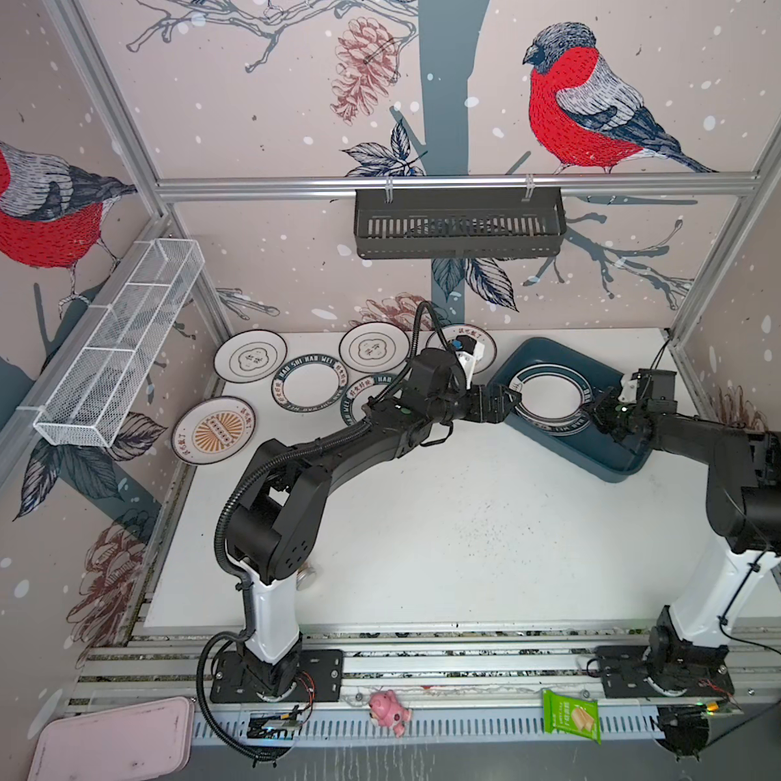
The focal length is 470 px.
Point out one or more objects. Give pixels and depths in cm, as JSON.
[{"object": "pink tray lid", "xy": [137, 739], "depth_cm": 67.7}, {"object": "black hanging wire basket", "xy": [388, 224], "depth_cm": 95.3}, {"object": "pink plush toy", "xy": [385, 709], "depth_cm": 69.3}, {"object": "aluminium horizontal frame bar", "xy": [163, 185], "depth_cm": 93.5}, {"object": "aluminium base rail", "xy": [448, 682], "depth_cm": 74.1}, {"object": "green snack packet", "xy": [581, 717], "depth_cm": 69.5}]
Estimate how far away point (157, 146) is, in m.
0.903
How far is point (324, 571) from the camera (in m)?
0.851
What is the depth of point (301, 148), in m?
0.908
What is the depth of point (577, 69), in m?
0.822
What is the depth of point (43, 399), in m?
0.653
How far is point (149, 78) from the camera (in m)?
0.810
